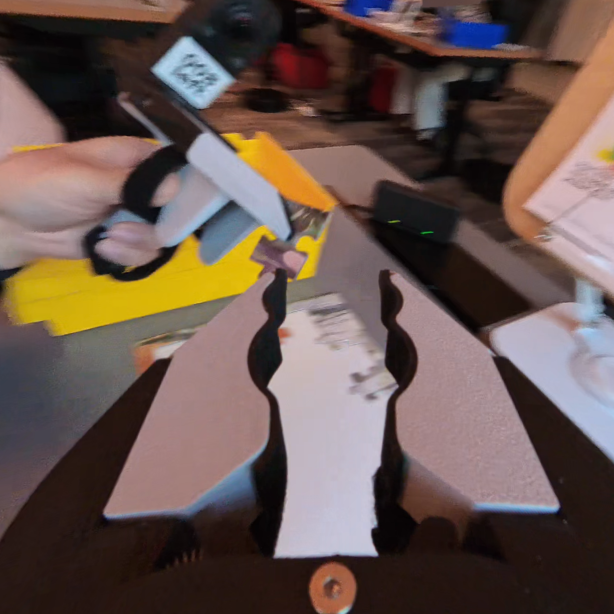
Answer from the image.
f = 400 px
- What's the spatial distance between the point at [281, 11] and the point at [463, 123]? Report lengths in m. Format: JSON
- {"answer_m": 1.93}
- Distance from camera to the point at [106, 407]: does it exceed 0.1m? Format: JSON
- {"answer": true}
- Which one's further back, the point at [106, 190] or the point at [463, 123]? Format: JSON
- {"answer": "point at [463, 123]"}
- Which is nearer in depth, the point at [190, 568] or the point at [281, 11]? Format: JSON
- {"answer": "point at [190, 568]"}
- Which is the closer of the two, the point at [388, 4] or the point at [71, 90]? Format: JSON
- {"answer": "point at [71, 90]"}
